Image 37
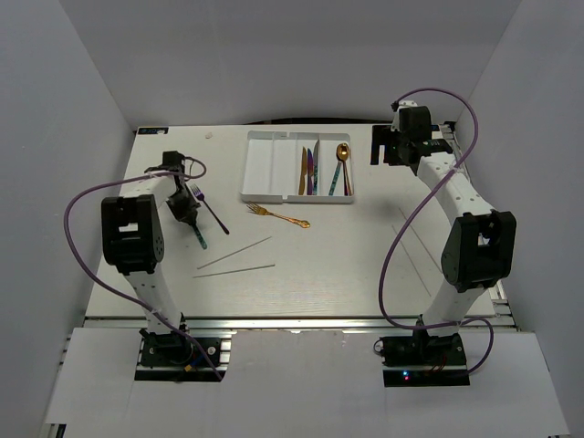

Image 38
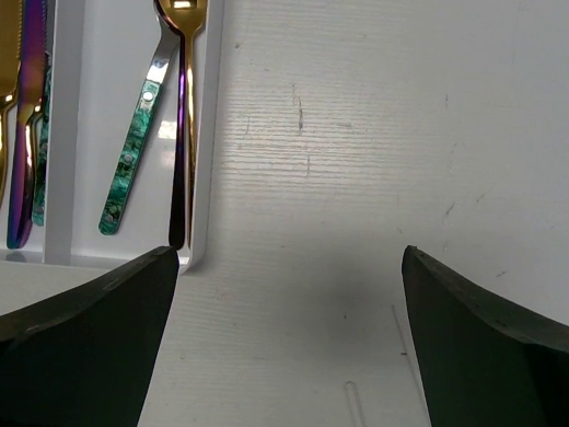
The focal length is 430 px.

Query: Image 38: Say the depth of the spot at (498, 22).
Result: Approx. 11.6 inches
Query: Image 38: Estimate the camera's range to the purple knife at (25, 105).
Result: Approx. 12.5 inches
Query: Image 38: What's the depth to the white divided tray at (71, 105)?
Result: Approx. 12.3 inches
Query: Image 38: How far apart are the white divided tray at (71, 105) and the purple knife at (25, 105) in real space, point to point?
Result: Approx. 1.4 inches
